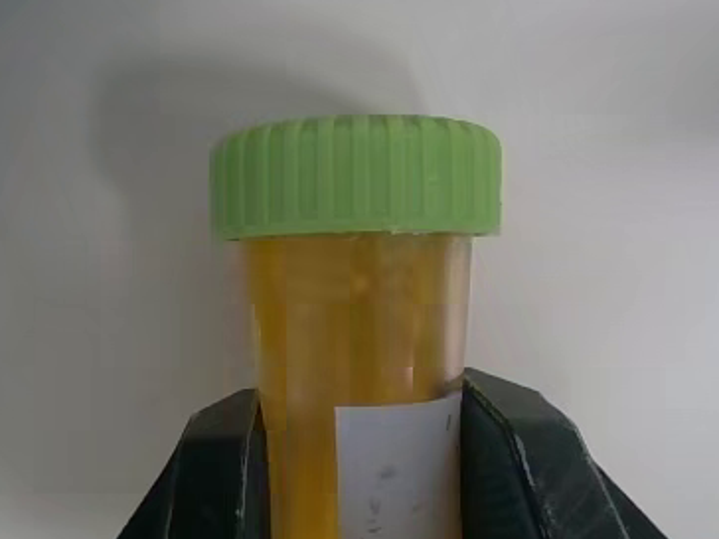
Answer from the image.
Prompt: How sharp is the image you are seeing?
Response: It is somewhat soft and low in detail, though the main object is still clear.

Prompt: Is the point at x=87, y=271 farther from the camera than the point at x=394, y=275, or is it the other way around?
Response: the point at x=87, y=271

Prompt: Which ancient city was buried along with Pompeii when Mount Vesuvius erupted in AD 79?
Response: Herculaneum

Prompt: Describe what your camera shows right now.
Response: Two dark gripper fingers hold a clear container of amber-coloured contents with a green ribbed lid and a white label, against a plain pale background.

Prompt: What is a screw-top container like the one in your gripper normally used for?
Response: Holding liquid samples

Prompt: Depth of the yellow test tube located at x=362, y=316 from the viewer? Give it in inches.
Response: ~3.2in

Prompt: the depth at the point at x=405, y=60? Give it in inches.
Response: ~4.4in

